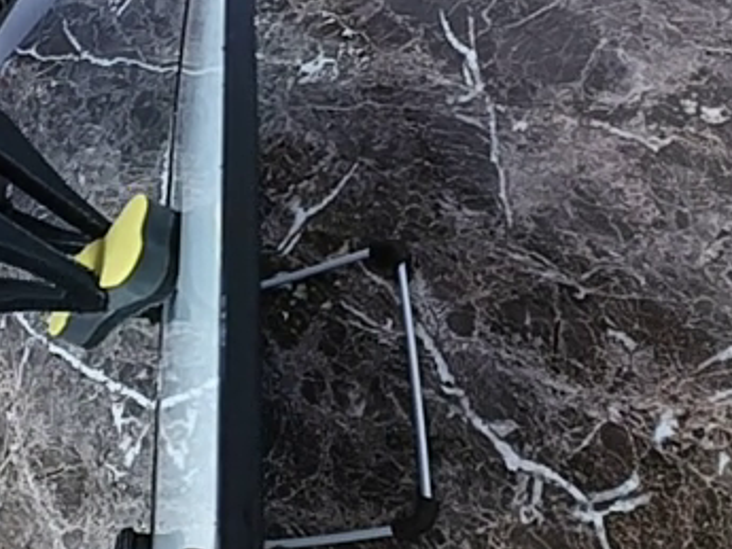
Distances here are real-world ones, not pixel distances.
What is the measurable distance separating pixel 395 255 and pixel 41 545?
274mm

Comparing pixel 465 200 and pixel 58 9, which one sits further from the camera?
pixel 58 9

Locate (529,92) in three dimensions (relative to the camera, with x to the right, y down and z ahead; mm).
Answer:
(96, -102, 403)

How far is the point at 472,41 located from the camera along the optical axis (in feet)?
1.43

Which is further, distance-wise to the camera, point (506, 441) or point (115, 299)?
point (506, 441)

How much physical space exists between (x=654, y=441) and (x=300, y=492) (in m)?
0.17

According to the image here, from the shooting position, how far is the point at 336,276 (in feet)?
1.31

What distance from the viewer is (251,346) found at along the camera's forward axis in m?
0.10

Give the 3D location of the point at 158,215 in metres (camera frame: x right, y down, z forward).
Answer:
(-0.076, -0.022, 0.259)

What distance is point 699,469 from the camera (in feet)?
0.94

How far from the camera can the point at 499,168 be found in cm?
39.0

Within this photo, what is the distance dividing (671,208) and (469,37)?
174 millimetres

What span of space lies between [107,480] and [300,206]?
0.20m

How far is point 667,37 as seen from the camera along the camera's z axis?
0.38 m

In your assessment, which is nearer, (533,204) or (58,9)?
(533,204)

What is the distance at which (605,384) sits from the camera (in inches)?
12.56

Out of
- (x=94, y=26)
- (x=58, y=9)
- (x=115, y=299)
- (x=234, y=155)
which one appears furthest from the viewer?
(x=58, y=9)

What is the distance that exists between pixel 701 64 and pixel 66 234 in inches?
13.25

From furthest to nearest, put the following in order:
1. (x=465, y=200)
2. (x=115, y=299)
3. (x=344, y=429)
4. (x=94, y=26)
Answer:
(x=94, y=26) → (x=465, y=200) → (x=344, y=429) → (x=115, y=299)

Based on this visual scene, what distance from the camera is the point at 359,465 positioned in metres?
0.35

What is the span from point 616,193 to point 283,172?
0.672 feet

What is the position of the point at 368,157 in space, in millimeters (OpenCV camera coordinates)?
(2, -69, 428)

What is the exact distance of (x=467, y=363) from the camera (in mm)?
350
